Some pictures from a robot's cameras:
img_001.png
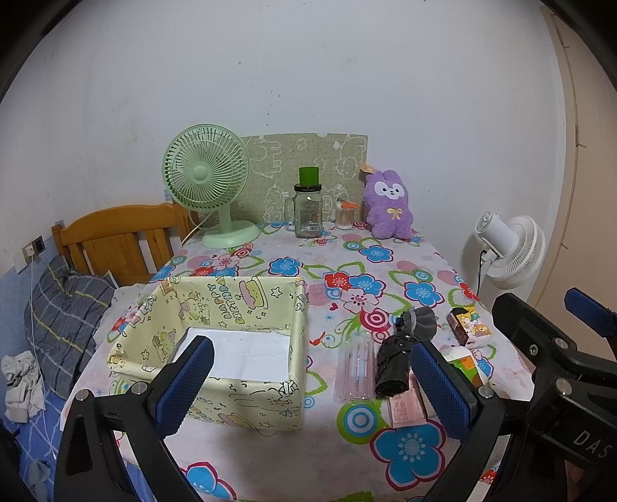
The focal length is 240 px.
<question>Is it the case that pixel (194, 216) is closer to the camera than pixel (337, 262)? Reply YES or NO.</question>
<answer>NO</answer>
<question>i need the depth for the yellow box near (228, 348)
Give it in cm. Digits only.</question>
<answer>30.1</answer>
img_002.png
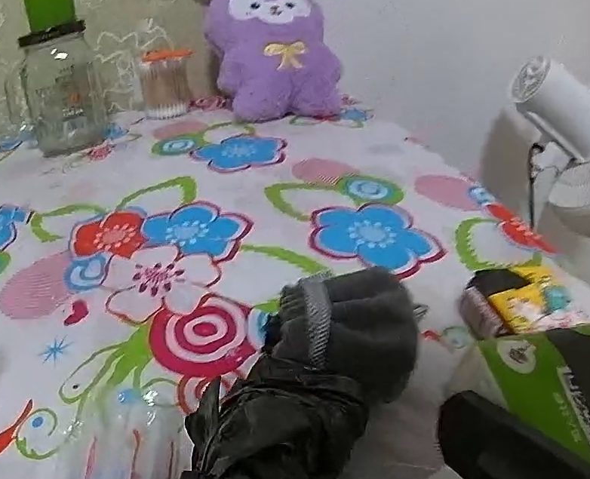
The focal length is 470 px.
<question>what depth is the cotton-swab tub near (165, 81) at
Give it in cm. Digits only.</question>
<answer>50.3</answer>
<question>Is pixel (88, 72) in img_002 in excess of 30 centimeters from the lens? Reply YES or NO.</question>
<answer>YES</answer>
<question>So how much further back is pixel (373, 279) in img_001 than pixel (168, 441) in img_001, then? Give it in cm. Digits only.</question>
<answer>28.0</answer>
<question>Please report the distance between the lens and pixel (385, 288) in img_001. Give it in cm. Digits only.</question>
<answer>43.2</answer>
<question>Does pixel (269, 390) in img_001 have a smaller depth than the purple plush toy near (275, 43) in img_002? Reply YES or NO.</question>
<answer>YES</answer>
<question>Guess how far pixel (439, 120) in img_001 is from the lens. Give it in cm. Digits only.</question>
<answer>58.3</answer>
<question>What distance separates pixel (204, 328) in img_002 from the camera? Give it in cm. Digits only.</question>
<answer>21.1</answer>
